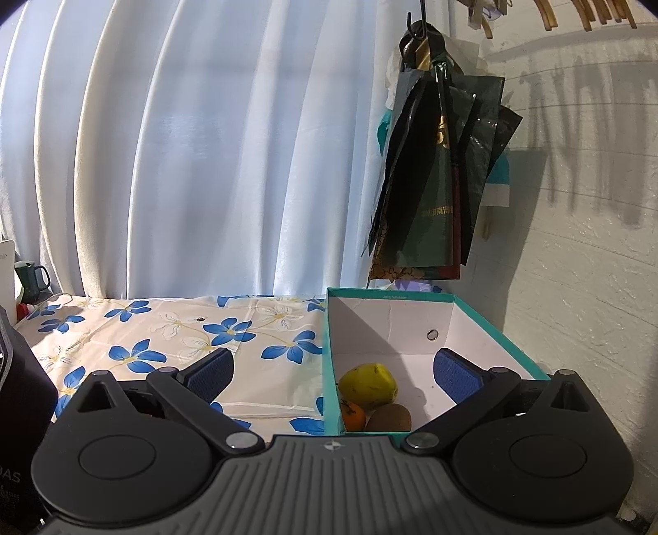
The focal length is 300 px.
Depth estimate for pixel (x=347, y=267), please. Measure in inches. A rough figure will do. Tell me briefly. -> The depth of pixel (x=347, y=267) is 29 in.
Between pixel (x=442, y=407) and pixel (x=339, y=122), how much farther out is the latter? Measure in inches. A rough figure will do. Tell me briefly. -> Relative to pixel (x=442, y=407), pixel (x=339, y=122) is further back by 10 in.
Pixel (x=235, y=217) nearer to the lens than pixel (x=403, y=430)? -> No
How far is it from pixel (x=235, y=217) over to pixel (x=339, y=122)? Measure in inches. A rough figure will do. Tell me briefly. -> Going straight from pixel (x=235, y=217) to pixel (x=339, y=122) covers 12 in.
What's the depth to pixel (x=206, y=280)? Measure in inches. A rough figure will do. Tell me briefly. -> Seen from the camera, pixel (x=206, y=280) lies at a depth of 26 in.
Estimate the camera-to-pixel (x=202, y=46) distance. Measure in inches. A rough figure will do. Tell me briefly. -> The z-distance from the camera to pixel (x=202, y=46) is 19 in.
